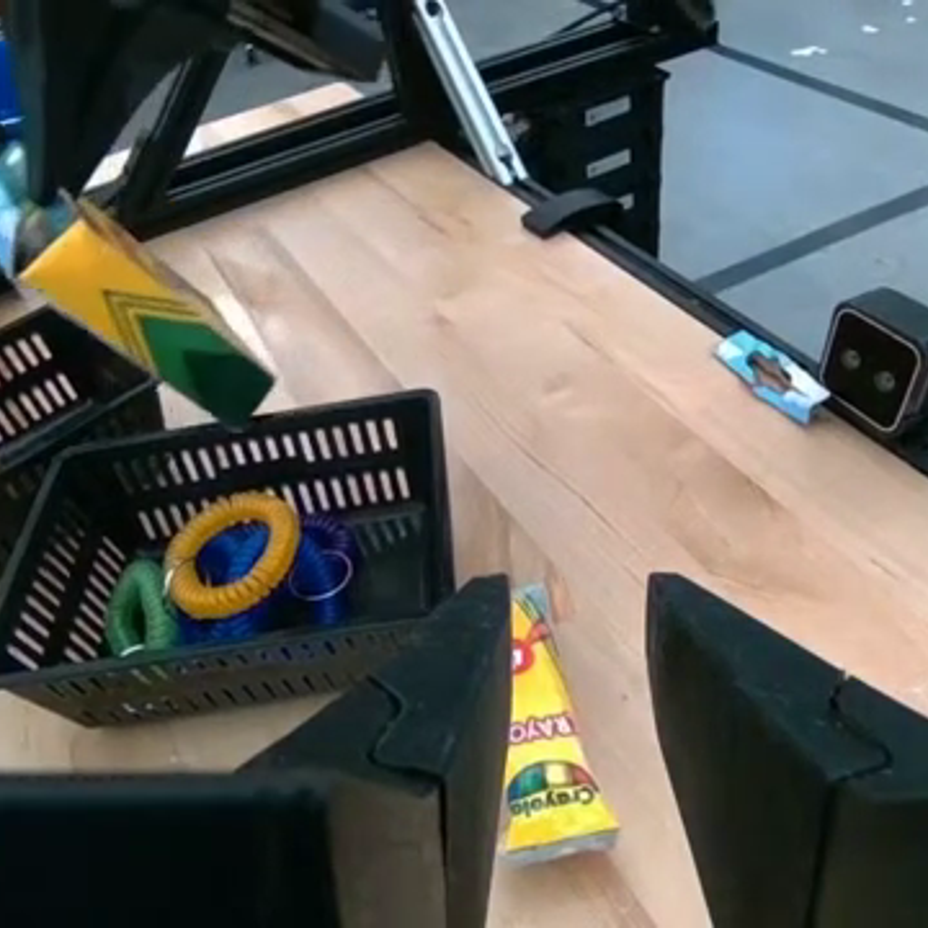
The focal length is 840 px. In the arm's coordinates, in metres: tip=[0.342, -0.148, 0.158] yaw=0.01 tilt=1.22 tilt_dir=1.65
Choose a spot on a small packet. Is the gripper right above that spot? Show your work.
Small packet: at (560, 821)
Where the gripper would land: below the image
Offset right in the image ≈ -0.021 m
Offset up in the image ≈ 0.044 m
Image right, in the arm's axes = (cos(yaw), sin(yaw)) = (cos(0.01), sin(0.01)) = (1.000, 0.010)
Image up, in the arm's axes = (-sin(yaw), cos(yaw)) = (-0.010, 1.000)
Move = offset right × image right + offset up × image up = -0.021 × (1.000, 0.010) + 0.044 × (-0.010, 1.000) = (-0.021, 0.044) m
Target = tip + move = (0.342, -0.148) + (-0.021, 0.044) = (0.321, -0.104) m
Length of the move = √((-0.021)² + 0.044²) = 0.049 m
Lined up (within 0.02 m)? 0.049 ≥ 0.02, so no
